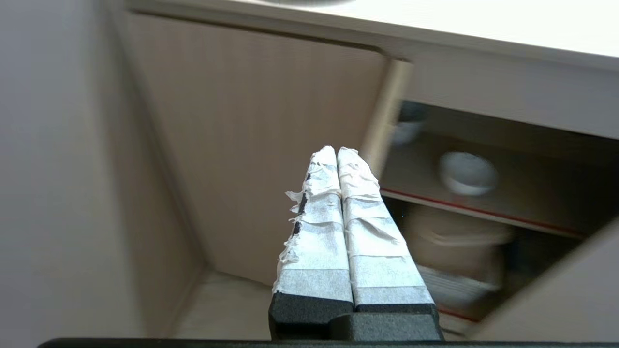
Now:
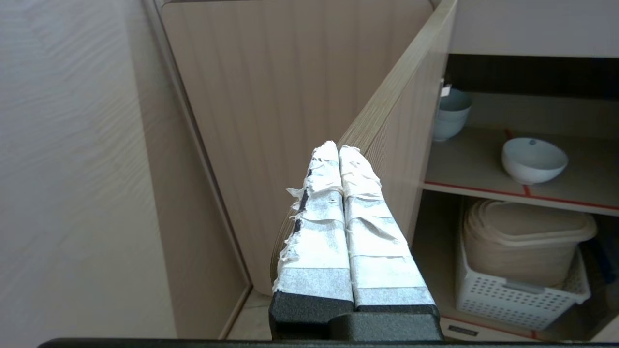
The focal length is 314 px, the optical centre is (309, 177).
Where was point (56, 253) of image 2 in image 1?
out of view
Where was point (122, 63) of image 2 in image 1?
[71, 142]
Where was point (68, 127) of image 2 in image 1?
[15, 207]
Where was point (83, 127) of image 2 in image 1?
[30, 204]
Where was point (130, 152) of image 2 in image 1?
[74, 219]
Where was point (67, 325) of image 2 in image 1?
out of view
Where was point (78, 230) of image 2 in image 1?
[15, 299]
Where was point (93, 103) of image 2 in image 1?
[41, 182]
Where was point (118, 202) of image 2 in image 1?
[58, 267]
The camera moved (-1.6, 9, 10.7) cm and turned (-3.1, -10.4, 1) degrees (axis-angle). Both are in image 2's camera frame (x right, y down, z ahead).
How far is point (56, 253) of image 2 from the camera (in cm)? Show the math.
In image 1: out of view, so can't triangulate
Depth ≈ 42.5 cm
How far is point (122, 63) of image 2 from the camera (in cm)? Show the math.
In image 1: (71, 142)
Lens distortion: small
Without the rotation = (71, 142) rotated by (3.1, 10.4, -1) degrees = (149, 133)
Disparity in y = 133 - 63 = 70 px
Pixels from centre = 133 - 177 = -44 px
Depth = (focal length × move down - pixels from centre × move ahead) / disparity = (314 × 9 - (-44) × 10.7) / 70 = (2826 - (-470.8)) / 70 = 3296.8 / 70 = 47.1 cm
